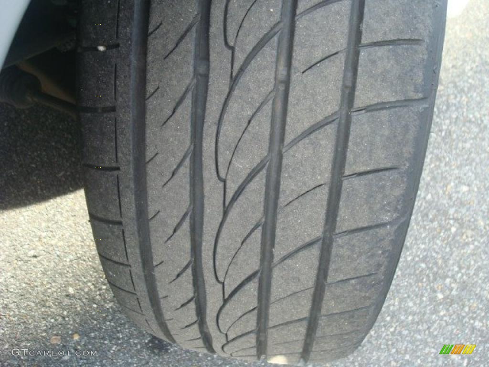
distance camera to the tread groove @ [370, 172]	0.485 meters
range to the surface at [207, 133]	0.484 meters
the surface at [346, 181] z-depth	0.485 meters
